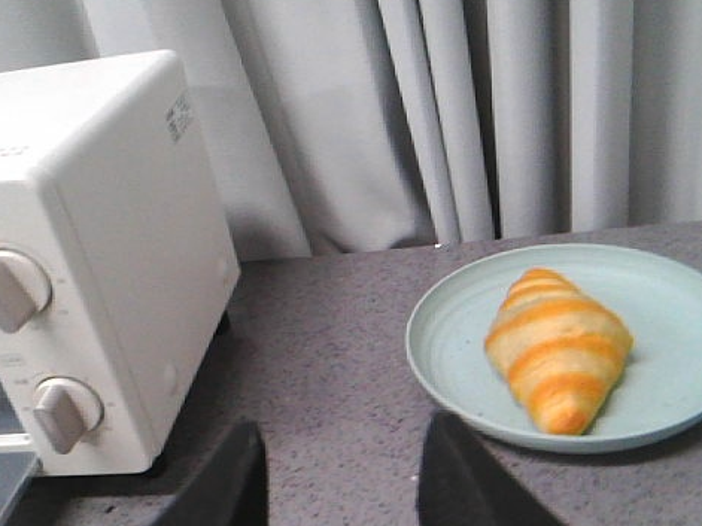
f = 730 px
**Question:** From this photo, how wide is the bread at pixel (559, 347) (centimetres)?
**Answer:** 7.9 cm

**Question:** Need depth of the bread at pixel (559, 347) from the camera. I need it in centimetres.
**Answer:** 41.4 cm

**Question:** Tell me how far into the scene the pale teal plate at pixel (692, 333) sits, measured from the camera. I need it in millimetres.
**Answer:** 458 mm

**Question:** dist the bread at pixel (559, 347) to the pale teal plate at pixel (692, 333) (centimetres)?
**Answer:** 10.5 cm

